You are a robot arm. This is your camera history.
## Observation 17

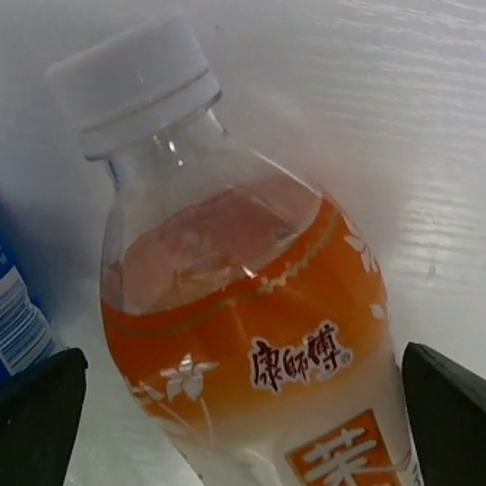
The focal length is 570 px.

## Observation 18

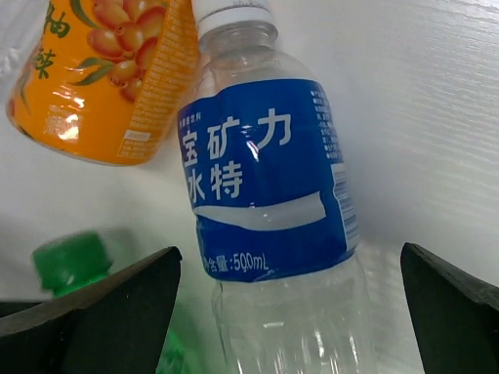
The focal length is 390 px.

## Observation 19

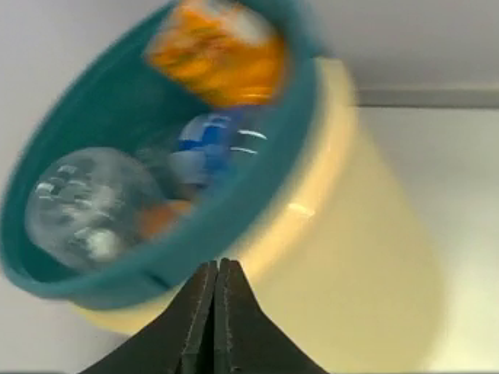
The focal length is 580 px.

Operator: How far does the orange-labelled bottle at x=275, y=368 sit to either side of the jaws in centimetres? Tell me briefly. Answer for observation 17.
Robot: 0.8 cm right, roughly.
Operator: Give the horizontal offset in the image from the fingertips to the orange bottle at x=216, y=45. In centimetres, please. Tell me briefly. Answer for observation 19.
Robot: Estimate: 0.9 cm left.
